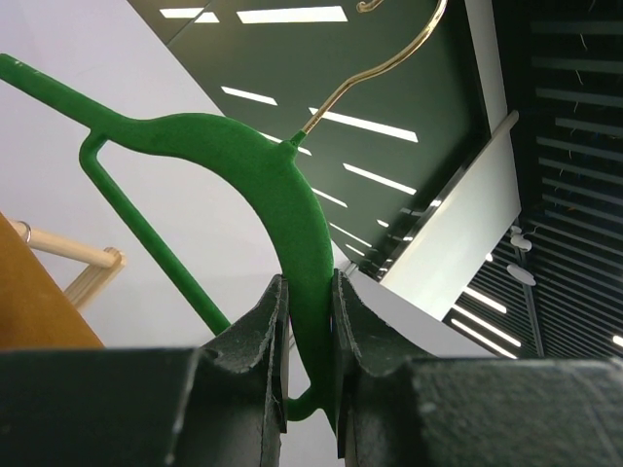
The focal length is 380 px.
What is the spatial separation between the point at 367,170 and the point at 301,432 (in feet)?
3.354

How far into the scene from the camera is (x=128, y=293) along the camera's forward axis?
2.829 feet

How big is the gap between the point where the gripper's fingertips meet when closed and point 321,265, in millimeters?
18

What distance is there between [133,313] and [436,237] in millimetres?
1411

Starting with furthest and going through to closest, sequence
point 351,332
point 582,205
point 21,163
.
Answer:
point 582,205
point 21,163
point 351,332

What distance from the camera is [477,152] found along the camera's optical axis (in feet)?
6.024

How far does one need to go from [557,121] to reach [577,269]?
1.237m

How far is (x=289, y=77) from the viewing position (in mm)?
1131

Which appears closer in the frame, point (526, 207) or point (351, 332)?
point (351, 332)

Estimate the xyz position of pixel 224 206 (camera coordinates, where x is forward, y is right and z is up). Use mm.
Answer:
(936, -227, 70)

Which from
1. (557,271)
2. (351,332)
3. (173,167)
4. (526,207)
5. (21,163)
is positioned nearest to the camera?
(351,332)

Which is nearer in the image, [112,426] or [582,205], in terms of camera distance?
[112,426]

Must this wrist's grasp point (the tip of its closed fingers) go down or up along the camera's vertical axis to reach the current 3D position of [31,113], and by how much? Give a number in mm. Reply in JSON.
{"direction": "up", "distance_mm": 224}

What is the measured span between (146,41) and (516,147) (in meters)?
1.939

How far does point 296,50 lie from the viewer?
3.632 ft

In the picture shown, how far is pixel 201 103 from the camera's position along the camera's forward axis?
0.811 meters

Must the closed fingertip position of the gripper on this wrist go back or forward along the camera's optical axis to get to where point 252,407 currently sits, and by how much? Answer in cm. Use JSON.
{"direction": "back", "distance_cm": 9.8}

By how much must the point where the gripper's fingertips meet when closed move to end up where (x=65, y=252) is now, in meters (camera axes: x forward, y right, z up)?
(0.415, -0.374, -0.007)

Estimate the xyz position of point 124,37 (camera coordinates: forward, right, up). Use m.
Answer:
(0.680, -0.348, 0.357)

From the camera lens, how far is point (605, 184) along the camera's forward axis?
188.2cm

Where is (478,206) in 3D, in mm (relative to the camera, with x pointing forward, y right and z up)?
(2019, 858, 151)

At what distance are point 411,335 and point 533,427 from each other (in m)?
1.118

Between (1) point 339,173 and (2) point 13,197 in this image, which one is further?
(1) point 339,173

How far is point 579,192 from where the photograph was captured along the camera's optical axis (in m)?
1.966

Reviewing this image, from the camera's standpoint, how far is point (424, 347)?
1.047 m

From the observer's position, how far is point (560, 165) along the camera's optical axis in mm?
1909

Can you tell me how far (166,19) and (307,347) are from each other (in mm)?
914
